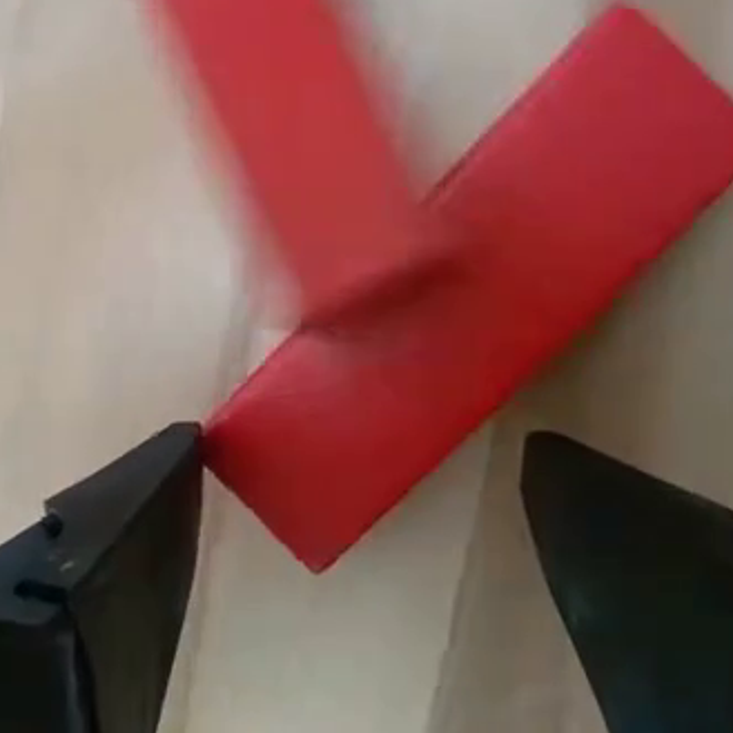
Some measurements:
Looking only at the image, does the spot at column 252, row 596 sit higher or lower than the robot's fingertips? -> lower
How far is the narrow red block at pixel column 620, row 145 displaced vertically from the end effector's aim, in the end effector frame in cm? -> up 4.7 centimetres
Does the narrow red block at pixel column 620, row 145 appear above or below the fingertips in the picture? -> above
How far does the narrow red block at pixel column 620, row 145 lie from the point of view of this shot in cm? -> 9.9 centimetres
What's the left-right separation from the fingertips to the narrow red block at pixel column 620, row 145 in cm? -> right 3.3 centimetres
